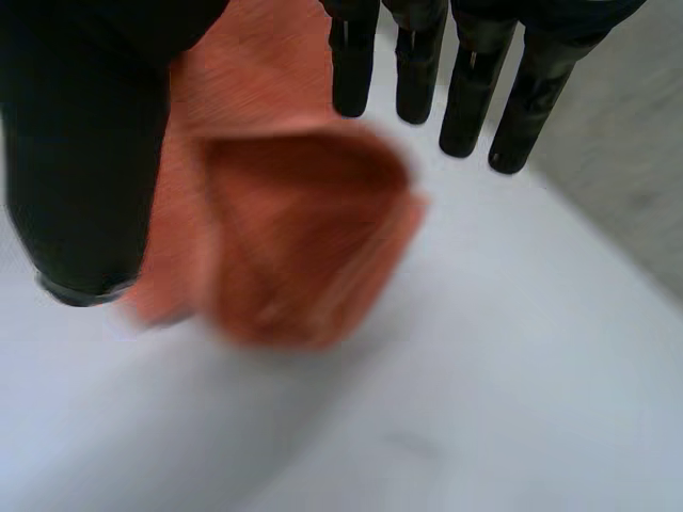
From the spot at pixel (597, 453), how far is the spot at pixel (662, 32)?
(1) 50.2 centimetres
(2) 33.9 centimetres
(1)
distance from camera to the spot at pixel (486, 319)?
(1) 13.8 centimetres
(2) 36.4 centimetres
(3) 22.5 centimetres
(2)
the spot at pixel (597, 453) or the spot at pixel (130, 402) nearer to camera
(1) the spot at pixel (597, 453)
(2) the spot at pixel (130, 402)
(2)
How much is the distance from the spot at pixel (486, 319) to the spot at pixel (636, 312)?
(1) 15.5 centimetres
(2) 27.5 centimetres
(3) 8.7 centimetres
(2)
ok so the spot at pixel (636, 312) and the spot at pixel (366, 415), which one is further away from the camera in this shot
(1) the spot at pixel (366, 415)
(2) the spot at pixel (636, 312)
(2)
